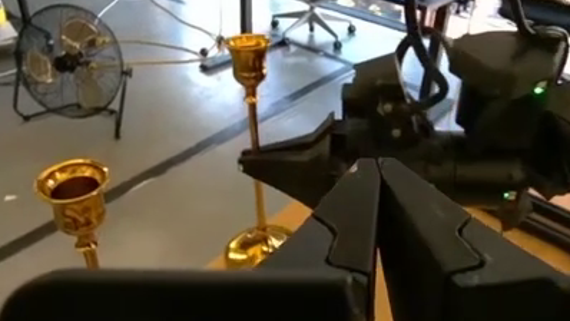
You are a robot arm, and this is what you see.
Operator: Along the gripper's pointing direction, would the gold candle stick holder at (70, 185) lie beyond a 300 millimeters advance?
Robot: no
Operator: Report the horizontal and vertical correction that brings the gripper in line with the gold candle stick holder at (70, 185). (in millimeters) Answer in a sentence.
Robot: Translate 147 millimeters to the left and 71 millimeters down.
